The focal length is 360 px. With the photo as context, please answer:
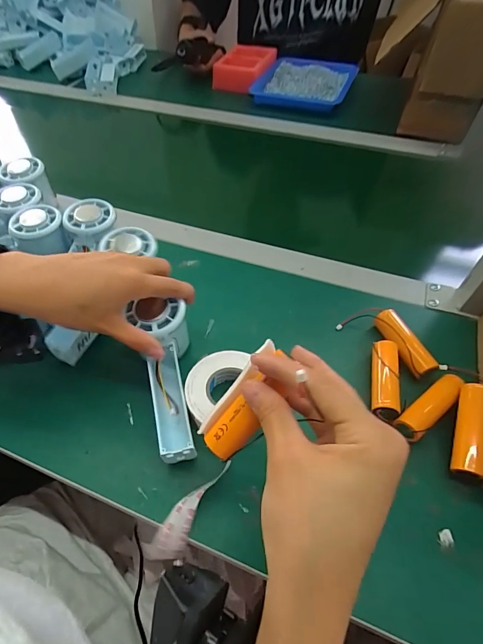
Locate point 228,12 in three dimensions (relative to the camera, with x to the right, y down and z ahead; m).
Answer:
(-0.045, -0.765, 0.982)

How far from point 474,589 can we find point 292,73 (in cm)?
90.0

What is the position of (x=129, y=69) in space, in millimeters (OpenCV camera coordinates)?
(-259, -558, 841)

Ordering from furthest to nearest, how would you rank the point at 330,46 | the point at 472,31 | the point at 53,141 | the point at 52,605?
the point at 53,141
the point at 330,46
the point at 472,31
the point at 52,605

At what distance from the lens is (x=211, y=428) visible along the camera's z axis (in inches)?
8.37

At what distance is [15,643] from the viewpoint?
162 mm

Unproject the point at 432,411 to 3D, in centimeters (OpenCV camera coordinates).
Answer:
(15.6, 7.8, 31.5)

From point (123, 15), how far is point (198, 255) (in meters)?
0.846

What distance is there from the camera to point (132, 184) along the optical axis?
48.85 inches

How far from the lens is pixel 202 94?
0.807 metres

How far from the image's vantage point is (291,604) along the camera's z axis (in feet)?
0.452

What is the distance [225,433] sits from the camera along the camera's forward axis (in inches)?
8.13

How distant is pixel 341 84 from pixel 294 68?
0.356 feet

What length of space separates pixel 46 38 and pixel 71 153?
14.24 inches

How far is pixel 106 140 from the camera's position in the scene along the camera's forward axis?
1107 mm

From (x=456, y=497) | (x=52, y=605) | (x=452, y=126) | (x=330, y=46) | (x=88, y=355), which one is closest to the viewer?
(x=52, y=605)

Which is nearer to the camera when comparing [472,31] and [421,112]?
[472,31]

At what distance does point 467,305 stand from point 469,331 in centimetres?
2.8

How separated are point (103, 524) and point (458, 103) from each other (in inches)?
30.52

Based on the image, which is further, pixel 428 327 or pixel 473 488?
pixel 428 327

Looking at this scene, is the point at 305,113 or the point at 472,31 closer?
the point at 472,31

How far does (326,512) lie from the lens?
0.146m

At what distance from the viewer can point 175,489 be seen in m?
0.268
